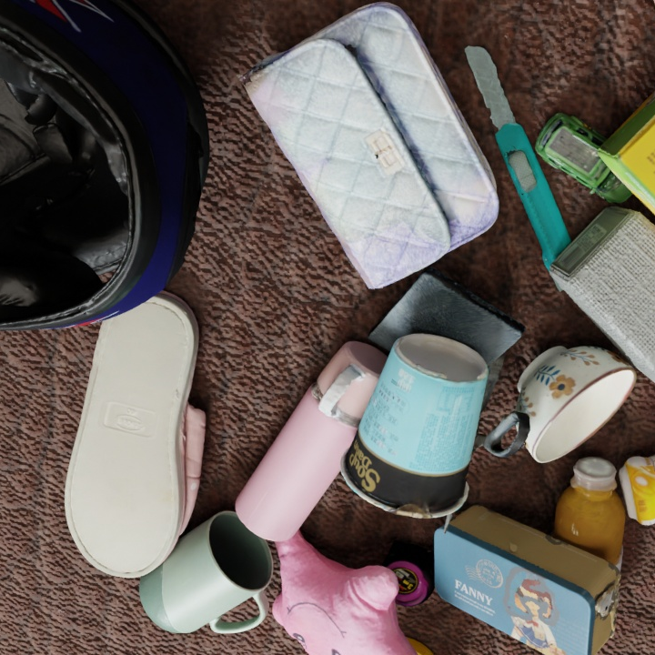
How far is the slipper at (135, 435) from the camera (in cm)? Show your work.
Edge pixels: (174, 295), (111, 576)
Actual span across the view ≈ 26.2 cm
Apparent span = √((174 − 111)² + (576 − 295)²) = 288 px
Focal length ≈ 830 px
Depth = focal length × actual span ÷ apparent span = 830 × 26.2 ÷ 288 = 75.5 cm
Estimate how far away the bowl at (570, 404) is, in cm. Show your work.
Edge pixels: (516, 384), (634, 384)
Actual span across the view ≈ 10.1 cm
Apparent span = 634 − 516 = 118 px
Depth = focal length × actual span ÷ apparent span = 830 × 10.1 ÷ 118 = 71.0 cm
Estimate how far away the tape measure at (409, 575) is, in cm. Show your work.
Edge pixels: (409, 541), (409, 607)
Actual span across the view ≈ 6.5 cm
Apparent span = 607 − 541 = 66 px
Depth = focal length × actual span ÷ apparent span = 830 × 6.5 ÷ 66 = 81.7 cm
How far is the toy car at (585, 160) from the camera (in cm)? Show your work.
Edge pixels: (539, 132), (631, 194)
Actual span across the view ≈ 8.8 cm
Apparent span = √((631 − 539)² + (194 − 132)²) = 111 px
Depth = focal length × actual span ÷ apparent span = 830 × 8.8 ÷ 111 = 65.8 cm
